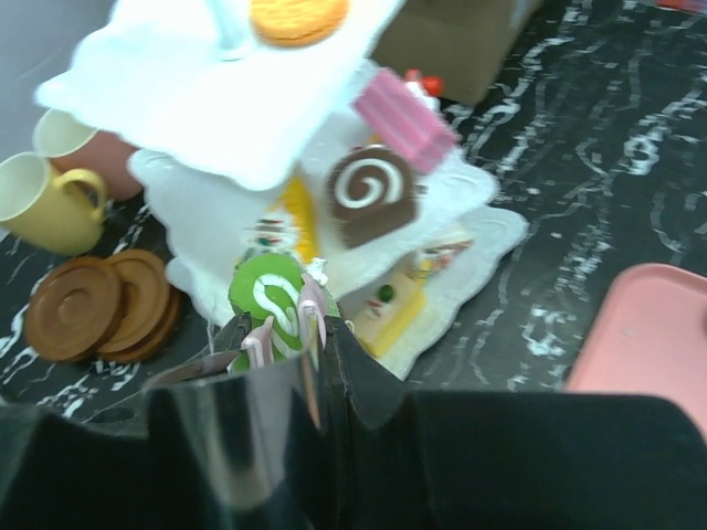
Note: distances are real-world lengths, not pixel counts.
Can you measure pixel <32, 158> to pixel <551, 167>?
roughly 50.9 cm
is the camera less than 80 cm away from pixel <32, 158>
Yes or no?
yes
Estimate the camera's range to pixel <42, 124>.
roughly 47.0 cm
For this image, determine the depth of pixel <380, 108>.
roughly 31.2 cm
